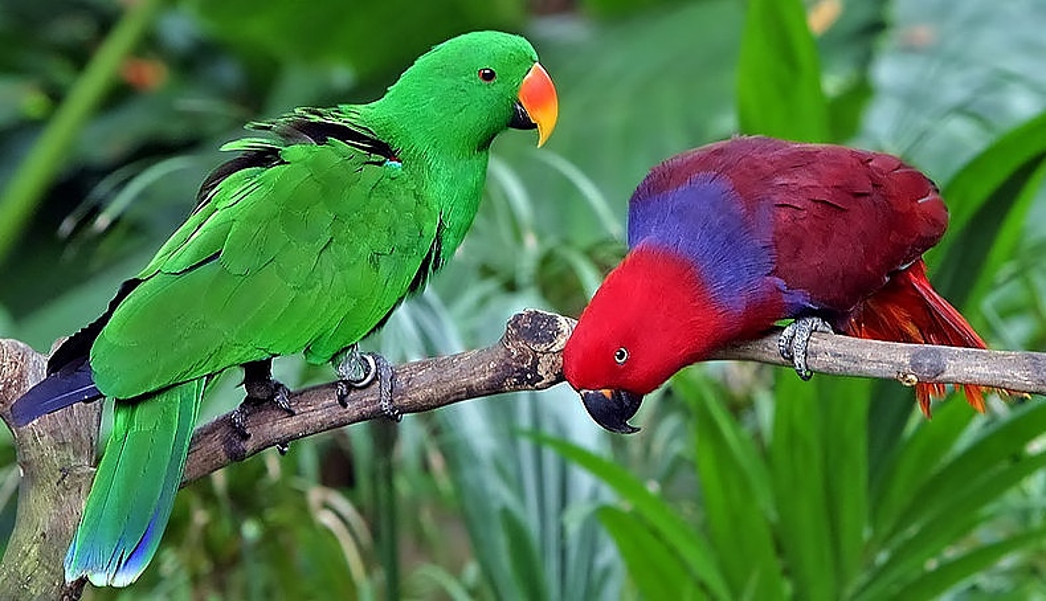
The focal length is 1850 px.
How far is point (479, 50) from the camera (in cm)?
98.3
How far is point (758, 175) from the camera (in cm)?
96.2
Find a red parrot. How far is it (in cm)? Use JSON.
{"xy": [761, 268], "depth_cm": 94.5}
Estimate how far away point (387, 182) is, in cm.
95.9
